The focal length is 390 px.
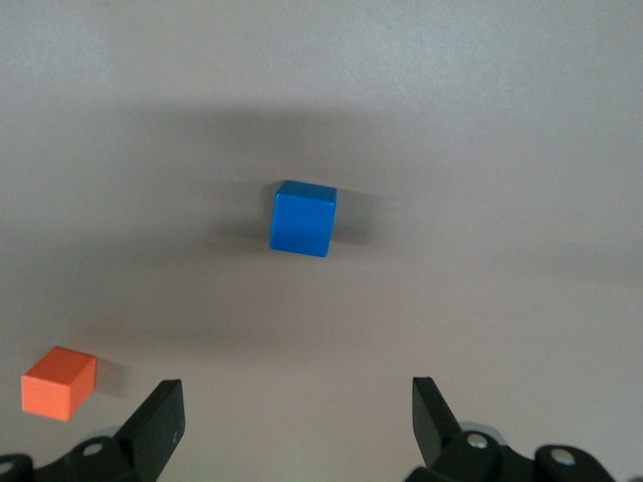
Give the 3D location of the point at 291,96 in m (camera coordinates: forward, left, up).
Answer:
(0.331, 0.027, 0.124)

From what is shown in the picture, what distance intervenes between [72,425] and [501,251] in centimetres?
55.4

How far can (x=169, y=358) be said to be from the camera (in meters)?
0.44

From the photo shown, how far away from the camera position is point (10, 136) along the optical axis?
1.169ft

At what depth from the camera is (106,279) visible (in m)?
0.41

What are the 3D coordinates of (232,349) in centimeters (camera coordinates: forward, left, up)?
(43.2, 10.2, -12.0)

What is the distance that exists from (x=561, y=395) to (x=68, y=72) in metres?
0.59

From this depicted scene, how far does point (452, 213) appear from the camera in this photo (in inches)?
14.19

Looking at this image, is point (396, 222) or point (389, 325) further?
point (389, 325)

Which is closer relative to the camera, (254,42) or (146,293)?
(254,42)

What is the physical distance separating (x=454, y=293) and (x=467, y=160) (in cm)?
13.4

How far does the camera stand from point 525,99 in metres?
0.32

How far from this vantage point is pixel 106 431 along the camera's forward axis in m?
0.49

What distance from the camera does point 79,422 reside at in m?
0.49

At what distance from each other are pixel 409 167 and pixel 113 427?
1.575 ft

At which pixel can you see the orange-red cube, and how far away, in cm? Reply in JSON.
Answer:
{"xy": [59, 382], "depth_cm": 40.5}

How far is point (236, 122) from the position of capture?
34.1 cm

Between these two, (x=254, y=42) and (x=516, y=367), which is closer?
(x=254, y=42)
